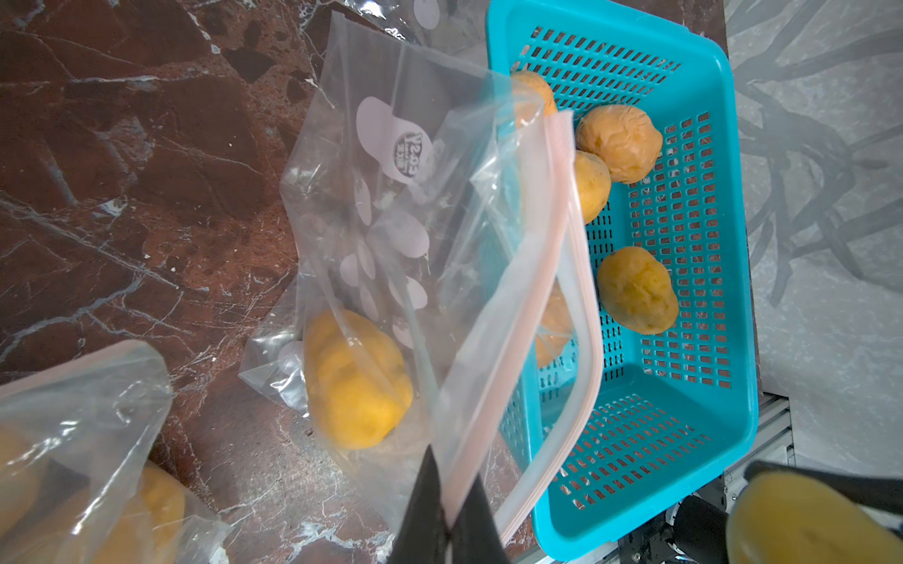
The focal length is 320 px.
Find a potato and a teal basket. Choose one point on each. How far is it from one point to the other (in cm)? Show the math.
Potato: pixel (637, 298), depth ~ 30.9 cm
Teal basket: pixel (669, 429), depth ~ 30.6 cm
Difference in the image plane ~ 12.3 cm
Depth difference = 30.9 - 30.6 = 0.3 cm
Total distance = sqrt(difference in the image plane**2 + depth difference**2) = sqrt(12.3**2 + 0.3**2) = 12.3 cm
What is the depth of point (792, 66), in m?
0.474
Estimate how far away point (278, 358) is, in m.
0.232
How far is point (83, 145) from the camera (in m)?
0.191
